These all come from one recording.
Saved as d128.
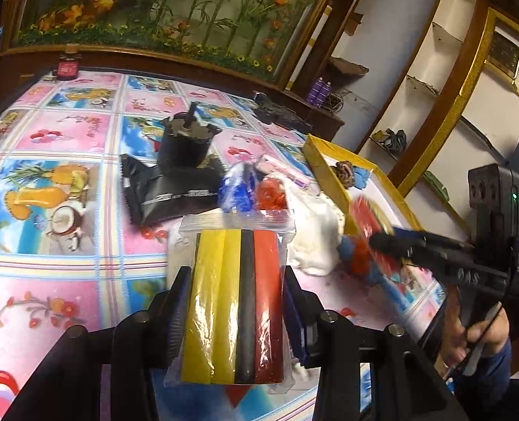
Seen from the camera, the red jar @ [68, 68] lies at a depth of 12 inches.
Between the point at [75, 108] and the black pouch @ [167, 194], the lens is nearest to the black pouch @ [167, 194].
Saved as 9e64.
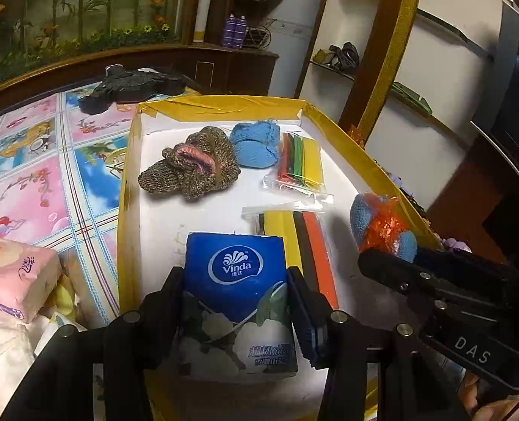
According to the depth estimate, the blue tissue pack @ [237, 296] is 4 inches from the camera.
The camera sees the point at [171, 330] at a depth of 3 inches.
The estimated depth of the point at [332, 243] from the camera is 7 inches.
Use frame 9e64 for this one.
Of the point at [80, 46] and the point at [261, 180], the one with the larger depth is the point at [80, 46].
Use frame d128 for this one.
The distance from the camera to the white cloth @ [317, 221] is 9 inches.
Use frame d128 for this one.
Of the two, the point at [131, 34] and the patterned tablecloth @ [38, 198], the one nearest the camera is the patterned tablecloth @ [38, 198].
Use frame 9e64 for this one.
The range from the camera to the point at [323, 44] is 35 inches.
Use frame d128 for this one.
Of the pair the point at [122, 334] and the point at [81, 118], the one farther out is the point at [81, 118].
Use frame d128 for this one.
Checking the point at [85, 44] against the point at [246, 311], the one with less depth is the point at [246, 311].
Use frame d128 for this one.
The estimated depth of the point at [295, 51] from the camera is 49 inches.
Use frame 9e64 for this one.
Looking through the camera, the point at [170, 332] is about 3 inches away.
